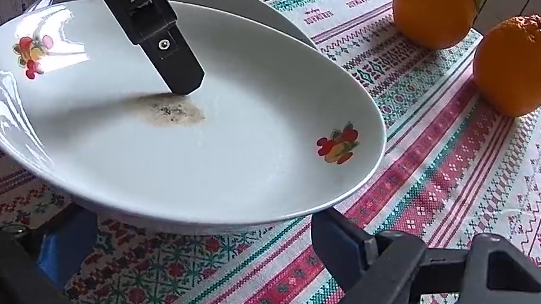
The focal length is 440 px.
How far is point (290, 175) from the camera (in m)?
0.157
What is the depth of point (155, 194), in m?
0.142
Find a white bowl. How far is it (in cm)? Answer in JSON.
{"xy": [277, 136], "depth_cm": 17.4}
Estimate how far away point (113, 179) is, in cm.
14.3
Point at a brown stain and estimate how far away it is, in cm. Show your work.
Location: (162, 109)
Edges: (138, 111), (200, 109)
Apparent span = √((200 − 138)² + (111 − 109)²) = 62 px
True span ≈ 2.4 cm
Depth = focal length × true span / apparent span = 440 × 2.4 / 62 = 17.0 cm
